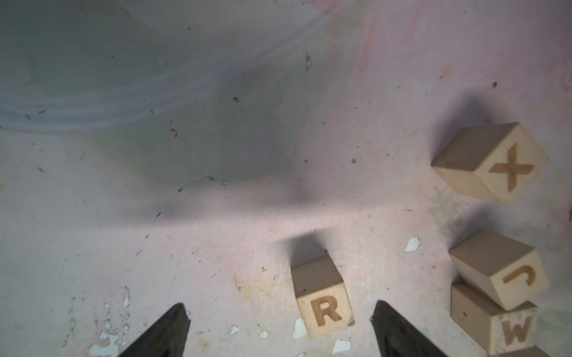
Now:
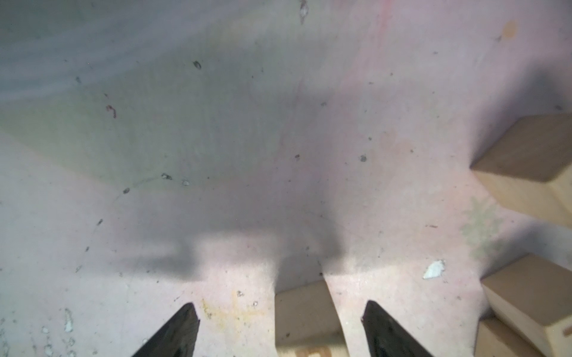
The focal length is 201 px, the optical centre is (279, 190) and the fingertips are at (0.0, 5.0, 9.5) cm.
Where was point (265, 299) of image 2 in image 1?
[283, 273]
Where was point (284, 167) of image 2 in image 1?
[296, 169]
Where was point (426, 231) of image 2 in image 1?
[403, 214]
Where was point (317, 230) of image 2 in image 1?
[322, 216]
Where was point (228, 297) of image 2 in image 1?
[254, 272]
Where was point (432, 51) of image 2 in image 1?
[396, 86]
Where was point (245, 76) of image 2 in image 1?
[269, 106]
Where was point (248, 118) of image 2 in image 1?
[271, 134]
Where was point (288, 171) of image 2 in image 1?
[300, 172]
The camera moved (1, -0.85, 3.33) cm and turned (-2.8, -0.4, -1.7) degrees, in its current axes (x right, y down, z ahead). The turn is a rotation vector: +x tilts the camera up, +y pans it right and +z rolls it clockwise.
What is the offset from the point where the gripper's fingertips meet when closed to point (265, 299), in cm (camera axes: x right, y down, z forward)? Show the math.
In image 1: (283, 273)
Lens distortion: small
Corrected for the turn = (283, 273) rotated by (2.8, 0.4, 1.7) degrees = (282, 262)
Parallax in y = 262 - 299 = -37 px
Pixels from centre = 262 - 190 = 72 px
Depth = (focal length * move down - pixels from centre * move ahead) / parallax = (201 * (-0.85) - 72 * 3.33) / (-37) = (-170.85 - 239.76) / (-37) = -410.61 / (-37) = 11.1 cm
Right of the camera ≈ -0.8 cm
Down from the camera ≈ 5.6 cm
Offset = (right, down, depth) - fingertips = (-0.8, 5.6, 11.1) - (0.0, 5.0, 9.5) = (-0.8, 0.6, 1.6) cm
Between the fingers? maybe
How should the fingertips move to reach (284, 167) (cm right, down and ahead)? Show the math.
In image 1: (296, 169)
Lens distortion: small
Corrected for the turn = (296, 169) rotated by (2.8, 0.4, 1.7) degrees = (298, 160)
Parallax in x = 298 - 284 = 14 px
Pixels from centre = 298 - 279 = 19 px
Depth = (focal length * move right - pixels from centre * move ahead) / parallax = (201 * 1 - 19 * 3.33) / 14 = (201 - 63.27) / 14 = 137.73 / 14 = 9.8 cm
Right of the camera = (x - centre x) * depth / focal length = (284 - 279) * 9.8 / 201 = 0.2 cm
Down from the camera = (y - centre y) * depth / focal length = (167 - 190) * 9.8 / 201 = -1.1 cm
Offset = (right, down, depth) - fingertips = (0.2, -1.1, 9.8) - (0.0, 5.0, 9.5) = (0.2, -6.1, 0.3) cm
Between the fingers? no
